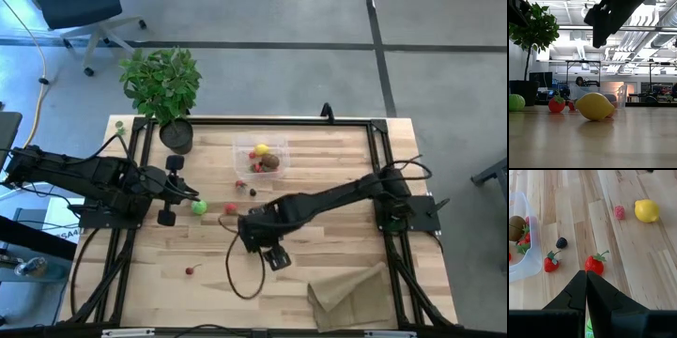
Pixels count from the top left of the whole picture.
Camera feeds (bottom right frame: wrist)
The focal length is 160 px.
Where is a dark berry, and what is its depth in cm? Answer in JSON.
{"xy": [562, 242], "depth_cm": 34.9}
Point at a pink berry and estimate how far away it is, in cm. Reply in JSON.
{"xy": [619, 212], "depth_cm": 34.1}
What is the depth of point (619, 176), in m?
0.401
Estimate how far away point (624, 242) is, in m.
0.323
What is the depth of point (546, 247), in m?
0.375
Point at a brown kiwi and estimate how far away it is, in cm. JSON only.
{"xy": [514, 227], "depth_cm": 38.4}
